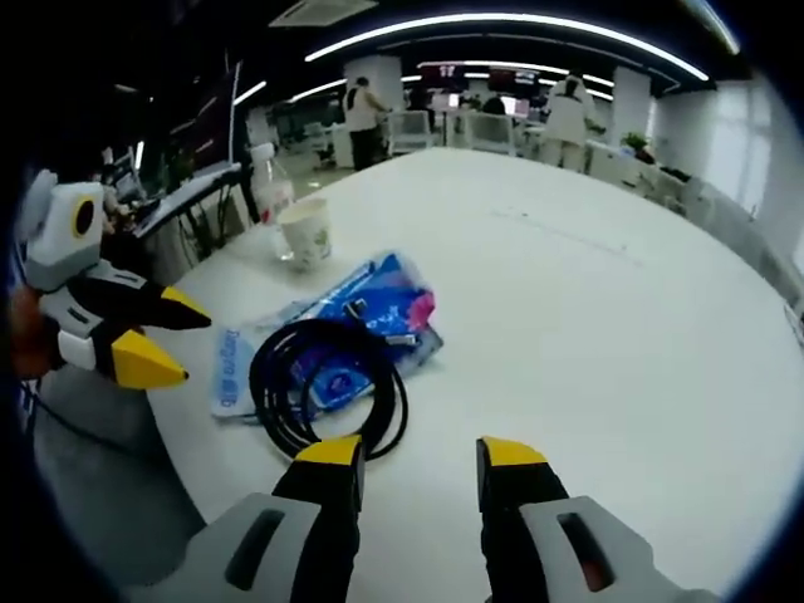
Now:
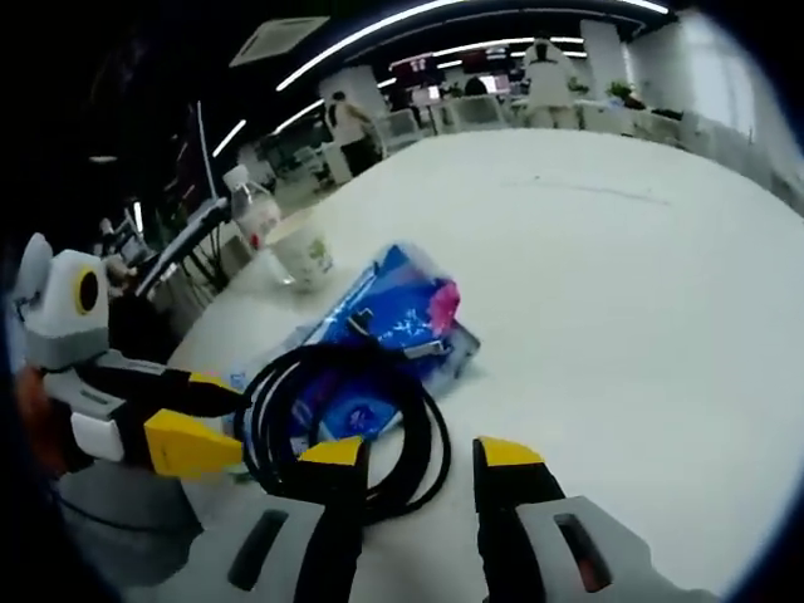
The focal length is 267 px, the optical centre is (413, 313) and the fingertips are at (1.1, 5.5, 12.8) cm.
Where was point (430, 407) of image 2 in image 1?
[397, 385]
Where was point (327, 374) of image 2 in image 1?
[324, 344]
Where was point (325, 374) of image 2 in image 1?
[323, 344]
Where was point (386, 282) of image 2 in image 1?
[379, 281]
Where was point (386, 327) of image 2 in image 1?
[373, 316]
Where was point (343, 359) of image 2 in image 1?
[339, 334]
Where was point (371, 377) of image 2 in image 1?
[356, 352]
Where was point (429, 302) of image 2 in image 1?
[410, 304]
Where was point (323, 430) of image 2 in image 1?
[312, 393]
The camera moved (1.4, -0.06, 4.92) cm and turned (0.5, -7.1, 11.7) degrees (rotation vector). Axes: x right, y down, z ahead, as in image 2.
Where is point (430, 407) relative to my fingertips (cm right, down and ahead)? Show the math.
Same point in image 1: (397, 385)
Lens distortion: too large to triangulate
Estimated depth ~ 14.6 cm
Right of the camera ~ 1.0 cm
Down from the camera ~ 5.4 cm
Offset = (right, down, depth) - fingertips = (1.0, 5.4, 14.6) - (1.1, 5.5, 12.8) = (-0.1, -0.1, 1.8) cm
Is that point where the fingertips would close? no
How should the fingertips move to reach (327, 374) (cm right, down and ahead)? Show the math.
Same point in image 1: (324, 344)
Lens distortion: small
Without the rotation = (324, 344) rotated by (-0.5, 7.1, -11.7) degrees = (367, 359)
Parallax in x = 367 - 327 = 40 px
Pixels from centre = 367 - 413 = -46 px
Depth = (focal length * move right - pixels from centre * move ahead) / parallax = (267 * 1.4 - (-46) * 4.92) / 40 = (373.8 - (-226.32)) / 40 = 600.12 / 40 = 15.0 cm
Right of the camera ~ -5.1 cm
Down from the camera ~ 3.7 cm
Offset = (right, down, depth) - fingertips = (-5.1, 3.7, 15.0) - (1.1, 5.5, 12.8) = (-6.2, -1.8, 2.2) cm
Is that point where the fingertips would close? no
